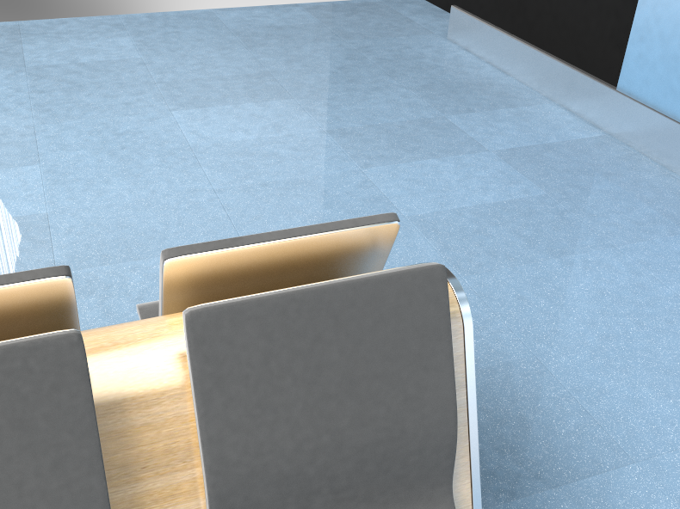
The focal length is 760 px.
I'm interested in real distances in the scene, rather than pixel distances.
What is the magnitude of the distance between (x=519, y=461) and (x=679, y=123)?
91.6 inches

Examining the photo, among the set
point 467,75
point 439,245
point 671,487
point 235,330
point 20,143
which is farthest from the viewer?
point 467,75

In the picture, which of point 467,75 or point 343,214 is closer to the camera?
point 343,214

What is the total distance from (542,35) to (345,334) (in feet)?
14.5

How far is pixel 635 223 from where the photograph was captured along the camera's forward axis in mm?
3427

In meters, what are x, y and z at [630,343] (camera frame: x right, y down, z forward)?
(1.01, 0.31, 2.70)

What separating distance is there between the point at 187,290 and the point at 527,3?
4542mm

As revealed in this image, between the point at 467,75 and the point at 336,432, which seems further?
the point at 467,75

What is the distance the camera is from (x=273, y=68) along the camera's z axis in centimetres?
495

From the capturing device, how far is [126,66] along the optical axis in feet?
15.9

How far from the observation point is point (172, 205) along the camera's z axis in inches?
132

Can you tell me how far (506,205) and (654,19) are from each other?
132 centimetres

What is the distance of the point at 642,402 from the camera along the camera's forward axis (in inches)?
96.6

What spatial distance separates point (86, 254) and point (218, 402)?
1.88 metres

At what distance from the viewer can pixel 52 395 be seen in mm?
1194

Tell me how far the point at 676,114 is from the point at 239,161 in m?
2.19

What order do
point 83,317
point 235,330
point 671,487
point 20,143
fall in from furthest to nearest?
point 20,143
point 83,317
point 671,487
point 235,330

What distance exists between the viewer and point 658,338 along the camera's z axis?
2.74 meters

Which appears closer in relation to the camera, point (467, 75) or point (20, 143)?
point (20, 143)

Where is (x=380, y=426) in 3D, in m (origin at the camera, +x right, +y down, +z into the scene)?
(0.07, 0.32, 1.42)

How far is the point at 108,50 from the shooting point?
511 cm

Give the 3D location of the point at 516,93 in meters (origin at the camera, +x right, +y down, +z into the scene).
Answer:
(1.09, -1.00, 4.76)

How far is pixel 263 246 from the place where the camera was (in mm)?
1467
